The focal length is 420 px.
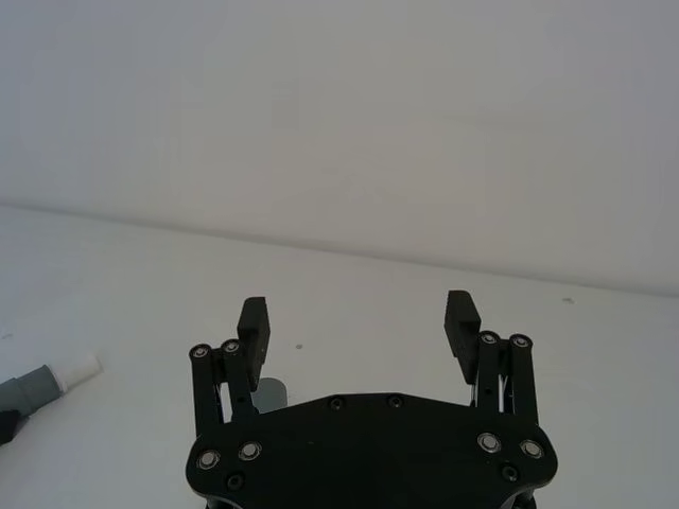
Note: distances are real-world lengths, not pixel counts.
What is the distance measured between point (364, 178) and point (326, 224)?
7.2 centimetres

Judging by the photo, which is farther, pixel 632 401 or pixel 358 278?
pixel 358 278

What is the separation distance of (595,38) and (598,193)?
0.137m

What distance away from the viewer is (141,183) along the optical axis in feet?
1.635

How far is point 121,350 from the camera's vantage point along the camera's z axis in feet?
1.104

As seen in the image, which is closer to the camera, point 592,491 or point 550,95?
point 592,491

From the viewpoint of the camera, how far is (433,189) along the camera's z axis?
0.426 m

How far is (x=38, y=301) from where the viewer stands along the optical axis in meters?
0.382

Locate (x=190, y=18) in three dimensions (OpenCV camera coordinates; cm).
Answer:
(-14.4, -22.5, 39.3)

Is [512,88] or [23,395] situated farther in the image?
[512,88]

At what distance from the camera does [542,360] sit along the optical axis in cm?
34.5

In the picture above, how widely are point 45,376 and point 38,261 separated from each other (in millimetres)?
206

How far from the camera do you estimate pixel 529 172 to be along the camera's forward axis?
39.6 centimetres

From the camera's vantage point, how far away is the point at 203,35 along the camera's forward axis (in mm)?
398

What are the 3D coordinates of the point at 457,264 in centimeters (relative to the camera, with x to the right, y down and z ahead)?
(12.9, 1.1, 46.4)

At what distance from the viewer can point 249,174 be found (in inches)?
18.19

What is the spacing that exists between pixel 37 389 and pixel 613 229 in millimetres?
505

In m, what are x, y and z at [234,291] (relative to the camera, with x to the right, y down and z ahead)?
(-0.104, 0.036, 0.407)

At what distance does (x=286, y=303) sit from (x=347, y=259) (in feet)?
0.327

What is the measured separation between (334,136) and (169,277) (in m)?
0.221

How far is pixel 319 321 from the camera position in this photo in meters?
0.375
